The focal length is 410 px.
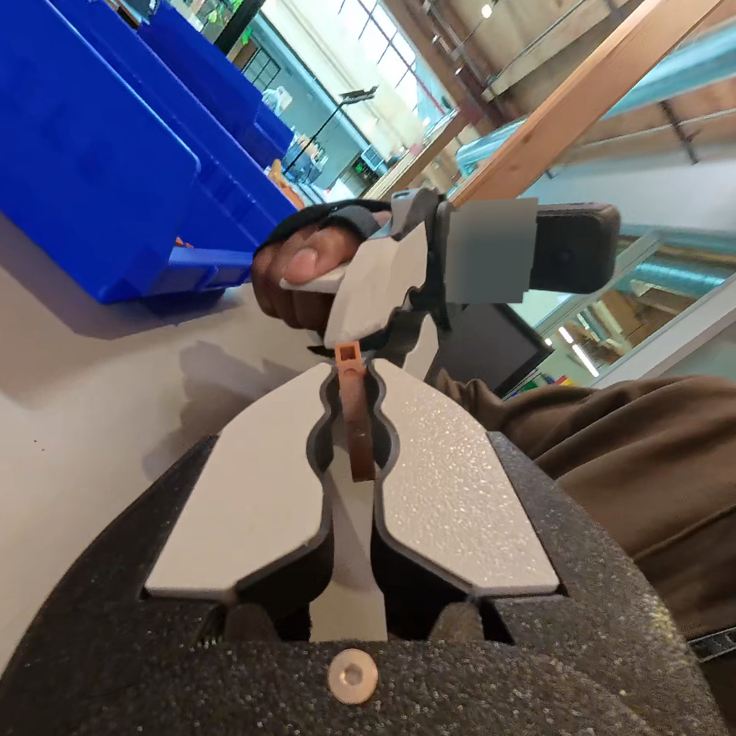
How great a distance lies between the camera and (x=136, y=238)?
219 millimetres

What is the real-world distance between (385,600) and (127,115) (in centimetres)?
30.3

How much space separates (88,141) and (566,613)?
26.9cm

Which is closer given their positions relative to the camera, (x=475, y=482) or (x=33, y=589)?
(x=475, y=482)

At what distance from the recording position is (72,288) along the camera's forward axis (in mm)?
228

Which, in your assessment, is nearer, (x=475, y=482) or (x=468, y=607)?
(x=468, y=607)

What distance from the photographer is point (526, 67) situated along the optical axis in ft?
14.791

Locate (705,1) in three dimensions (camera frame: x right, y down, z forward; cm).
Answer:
(119.2, -128.6, 159.8)

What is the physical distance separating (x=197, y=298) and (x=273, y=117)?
0.911 meters

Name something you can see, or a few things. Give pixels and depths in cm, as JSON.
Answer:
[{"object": "brown sleeve", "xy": [635, 463], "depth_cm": 30.3}]

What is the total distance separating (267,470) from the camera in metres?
0.083

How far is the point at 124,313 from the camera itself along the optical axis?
0.819 ft

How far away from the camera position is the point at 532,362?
1002 mm

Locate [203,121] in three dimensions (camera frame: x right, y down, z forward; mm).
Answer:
(-151, -222, 389)

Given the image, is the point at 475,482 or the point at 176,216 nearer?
the point at 475,482

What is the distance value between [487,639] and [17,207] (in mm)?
297

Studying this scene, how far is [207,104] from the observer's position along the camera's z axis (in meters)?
0.895

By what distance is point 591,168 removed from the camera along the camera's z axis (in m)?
4.668
